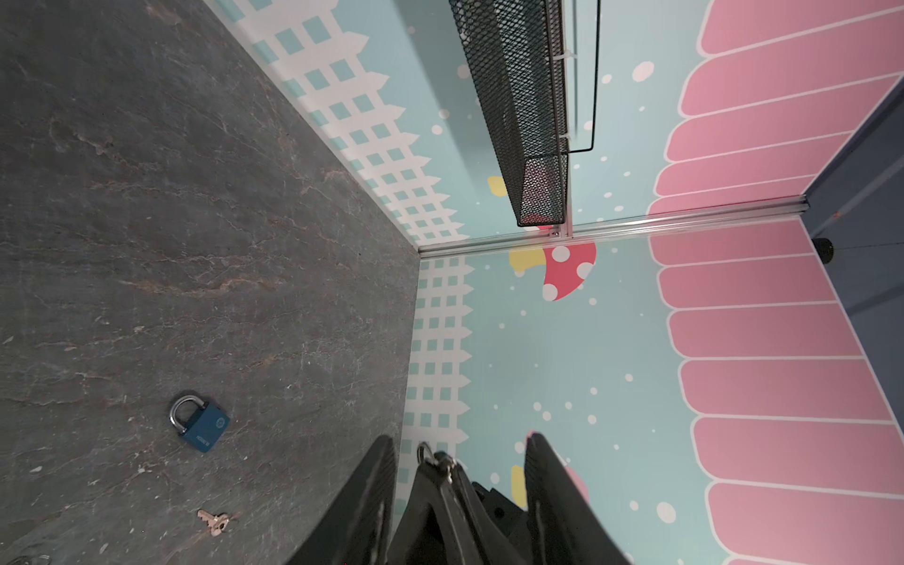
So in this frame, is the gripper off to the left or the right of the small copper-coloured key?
right
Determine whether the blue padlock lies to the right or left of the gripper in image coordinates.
left
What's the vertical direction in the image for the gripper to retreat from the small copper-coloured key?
up
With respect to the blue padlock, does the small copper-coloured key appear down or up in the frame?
down
